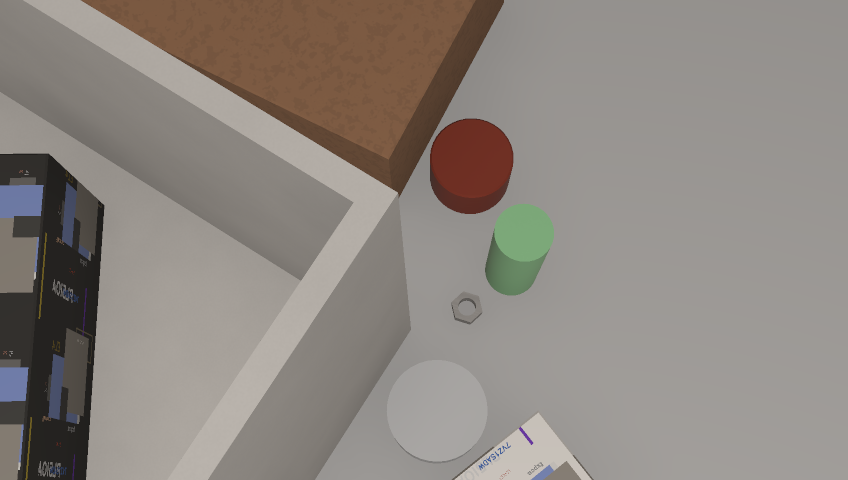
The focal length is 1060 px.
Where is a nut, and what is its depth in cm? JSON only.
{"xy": [470, 298], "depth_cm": 48.6}
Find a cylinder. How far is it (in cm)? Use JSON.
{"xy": [470, 165], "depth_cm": 47.8}
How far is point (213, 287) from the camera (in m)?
0.491
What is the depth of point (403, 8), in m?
0.449
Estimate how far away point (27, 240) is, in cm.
41.7
